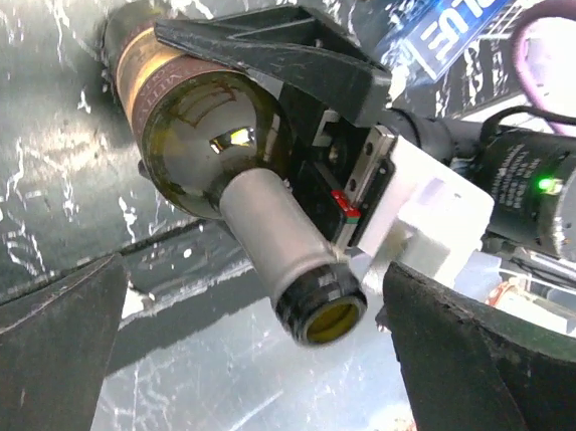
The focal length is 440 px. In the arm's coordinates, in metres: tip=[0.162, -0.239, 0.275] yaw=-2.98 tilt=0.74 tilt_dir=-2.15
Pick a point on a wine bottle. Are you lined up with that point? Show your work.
Wine bottle: at (205, 118)
Where the gripper would land, going straight down: (89, 139)
Offset right in the picture ≈ 0.015 m
Offset up in the picture ≈ 0.040 m
Picture right, in the arm's axes = (cos(yaw), sin(yaw)) = (cos(-2.98), sin(-2.98)) = (-0.987, -0.161)
Picture up, in the arm's axes = (-sin(yaw), cos(yaw)) = (0.161, -0.987)
Move = offset right × picture right + offset up × picture up = 0.015 × (-0.987, -0.161) + 0.040 × (0.161, -0.987) = (-0.008, -0.042) m
Goal = tip + move = (0.162, -0.239) + (-0.008, -0.042) = (0.154, -0.281) m
Length of the move = √((-0.008)² + (-0.042)²) = 0.043 m
Lined up (within 0.02 m)? 0.043 ≥ 0.02, so no
